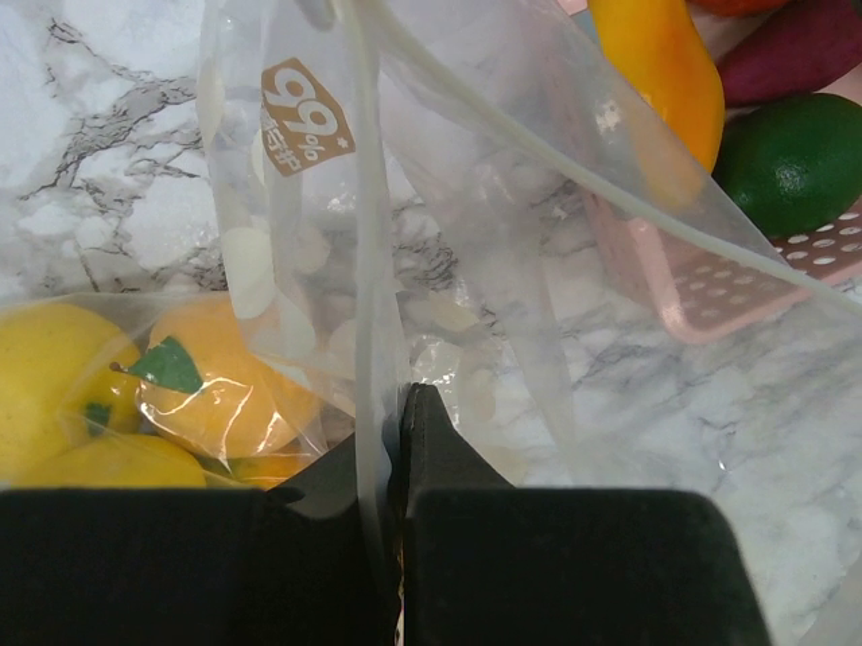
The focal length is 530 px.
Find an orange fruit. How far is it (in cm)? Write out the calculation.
Pixel: (247, 409)
Edge pixels: (158, 323), (271, 451)
Span in the image = sqrt((271 - 158)^2 + (451 - 323)^2) = 171 px
Physical span: about 7.1 cm
Depth = focal length * physical span / span in the image = 530 * 7.1 / 171 = 22.0 cm
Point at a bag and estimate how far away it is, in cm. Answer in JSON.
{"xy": [468, 285], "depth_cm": 29.5}
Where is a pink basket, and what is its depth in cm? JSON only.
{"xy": [705, 296], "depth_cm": 25.0}
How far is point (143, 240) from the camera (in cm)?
26.7
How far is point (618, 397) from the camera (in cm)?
32.4
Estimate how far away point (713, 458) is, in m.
0.343
